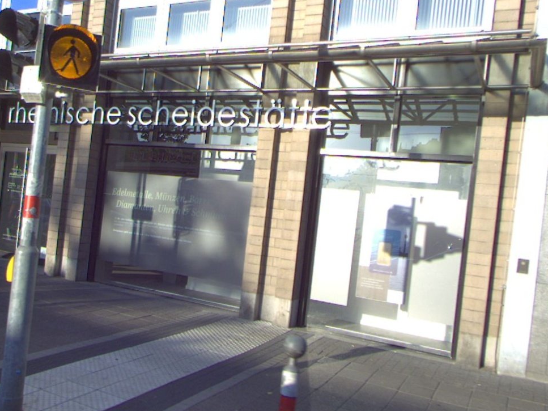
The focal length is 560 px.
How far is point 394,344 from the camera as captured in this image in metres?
7.22

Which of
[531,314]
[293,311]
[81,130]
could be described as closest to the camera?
[531,314]

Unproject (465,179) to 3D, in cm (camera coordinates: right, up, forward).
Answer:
(259, 34, 816)

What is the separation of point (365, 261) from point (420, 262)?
68 centimetres

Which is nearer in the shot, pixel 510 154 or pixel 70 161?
pixel 510 154

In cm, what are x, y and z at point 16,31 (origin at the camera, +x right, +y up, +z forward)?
(-175, 114, 363)

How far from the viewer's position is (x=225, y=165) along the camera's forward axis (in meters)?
9.62

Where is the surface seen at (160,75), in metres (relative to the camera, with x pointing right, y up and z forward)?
(-1.48, 1.63, 7.15)

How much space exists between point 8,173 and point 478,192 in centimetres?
966

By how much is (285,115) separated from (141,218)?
9.41 ft

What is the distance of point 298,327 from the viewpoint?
7524 mm

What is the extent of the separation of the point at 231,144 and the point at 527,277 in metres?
5.02

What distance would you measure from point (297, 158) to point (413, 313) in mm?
2368

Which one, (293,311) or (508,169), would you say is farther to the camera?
(293,311)

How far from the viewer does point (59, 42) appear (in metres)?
3.51

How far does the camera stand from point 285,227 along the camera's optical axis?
7.47 m

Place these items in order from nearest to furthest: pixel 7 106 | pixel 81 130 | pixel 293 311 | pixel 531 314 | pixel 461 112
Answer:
pixel 531 314, pixel 293 311, pixel 461 112, pixel 81 130, pixel 7 106

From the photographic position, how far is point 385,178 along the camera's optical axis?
859 centimetres

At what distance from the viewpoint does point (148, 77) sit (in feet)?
28.8

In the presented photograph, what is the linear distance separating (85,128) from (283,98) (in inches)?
136

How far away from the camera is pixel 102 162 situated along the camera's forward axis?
9104 mm

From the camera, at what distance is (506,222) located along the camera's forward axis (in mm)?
6635

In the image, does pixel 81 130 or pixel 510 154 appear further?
pixel 81 130
